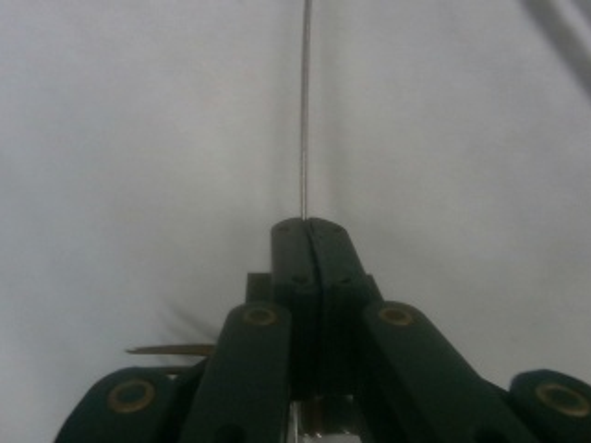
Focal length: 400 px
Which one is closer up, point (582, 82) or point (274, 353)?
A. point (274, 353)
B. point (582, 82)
A
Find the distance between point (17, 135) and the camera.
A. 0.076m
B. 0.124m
B
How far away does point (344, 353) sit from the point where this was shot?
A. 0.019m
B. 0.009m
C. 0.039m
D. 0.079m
D
